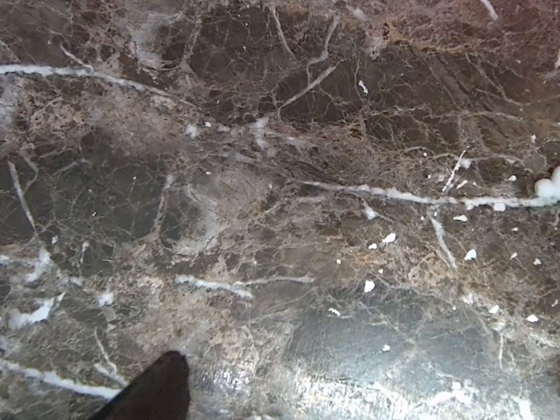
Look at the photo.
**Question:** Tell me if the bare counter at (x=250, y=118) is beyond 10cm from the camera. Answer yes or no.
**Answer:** yes

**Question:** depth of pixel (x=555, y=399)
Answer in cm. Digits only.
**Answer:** 22.8

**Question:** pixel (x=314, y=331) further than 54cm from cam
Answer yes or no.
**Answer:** no

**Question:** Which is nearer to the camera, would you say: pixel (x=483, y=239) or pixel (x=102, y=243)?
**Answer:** pixel (x=483, y=239)

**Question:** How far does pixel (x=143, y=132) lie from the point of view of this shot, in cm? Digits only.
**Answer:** 27.0

